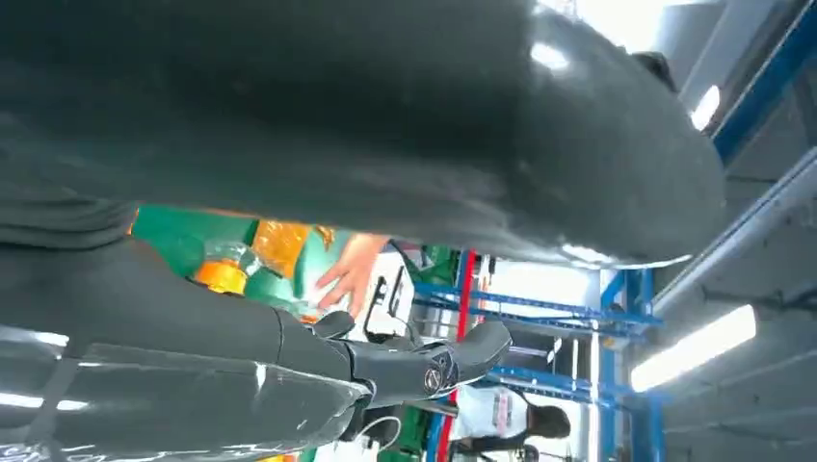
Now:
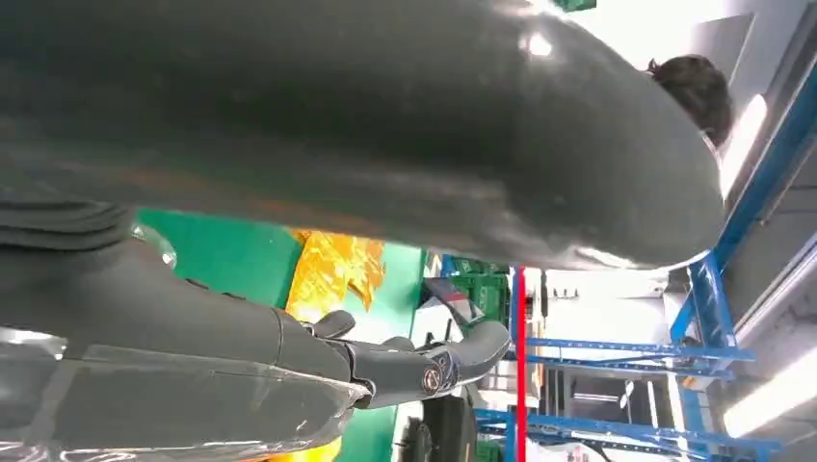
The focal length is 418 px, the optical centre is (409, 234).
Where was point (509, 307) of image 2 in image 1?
[458, 262]
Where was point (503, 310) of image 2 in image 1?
[452, 264]
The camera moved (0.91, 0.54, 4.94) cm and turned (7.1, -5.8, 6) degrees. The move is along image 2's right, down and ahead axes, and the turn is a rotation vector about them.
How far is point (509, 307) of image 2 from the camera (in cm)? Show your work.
Match in image 1: (458, 262)
Lens distortion: small
Corrected for the turn = (458, 262) rotated by (-7.1, 5.8, -6) degrees = (508, 308)
Parallax in x = 508 − 509 = -1 px, too small to triangulate
Estimated depth ≈ 252.7 cm
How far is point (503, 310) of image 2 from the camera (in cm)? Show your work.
Match in image 1: (452, 264)
Lens distortion: small
Corrected for the turn = (452, 264) rotated by (-7.1, 5.8, -6) degrees = (502, 311)
Parallax in x = 502 − 503 = -1 px, too small to triangulate
Estimated depth ≈ 248.3 cm
